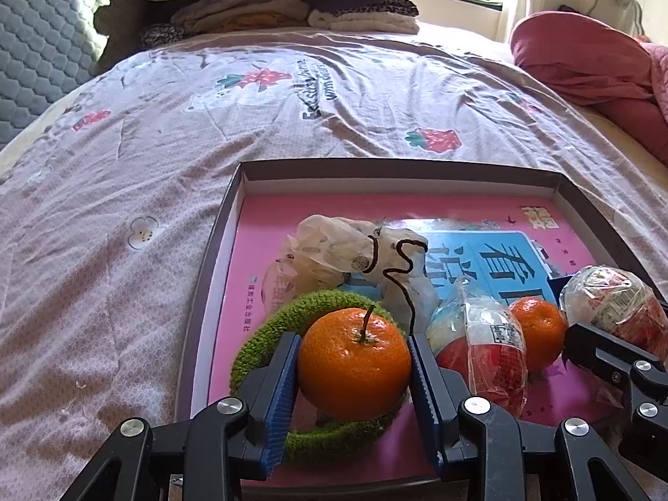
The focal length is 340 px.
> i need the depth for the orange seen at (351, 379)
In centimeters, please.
It's 9.3cm away.
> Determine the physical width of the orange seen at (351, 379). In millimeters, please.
Around 36mm, I'd say.
